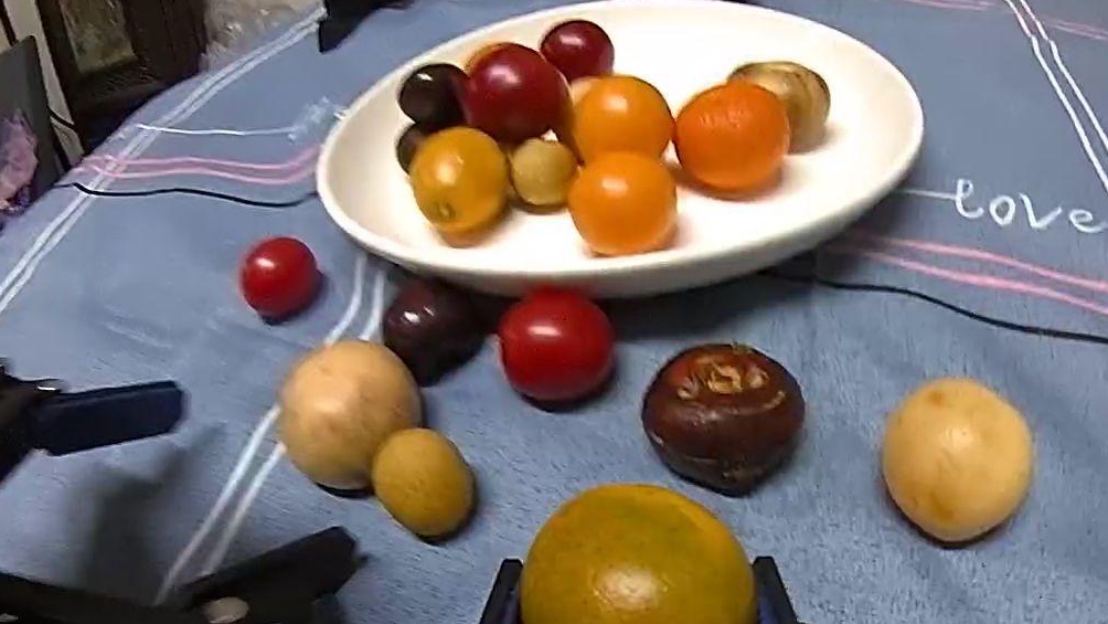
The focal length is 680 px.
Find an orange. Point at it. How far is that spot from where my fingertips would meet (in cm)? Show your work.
Where the fingertips would meet: at (648, 593), depth: about 12.9 cm
Orange: at (636, 594), depth: about 9.4 cm
Forward = object depth - fingertip depth = 9.4 - 12.9 = -3.5 cm
Right of the fingertips: about -0.2 cm
Down from the fingertips: about -1.0 cm
Straight-line distance = sqrt(forward^2 + right^2 + down^2) = sqrt((-3.5)^2 + (-0.2)^2 + (-1.0)^2) = 3.6 cm
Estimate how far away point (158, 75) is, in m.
1.128
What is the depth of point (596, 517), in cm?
10.4
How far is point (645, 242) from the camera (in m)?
0.215
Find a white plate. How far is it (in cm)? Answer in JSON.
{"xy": [684, 46], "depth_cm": 33.4}
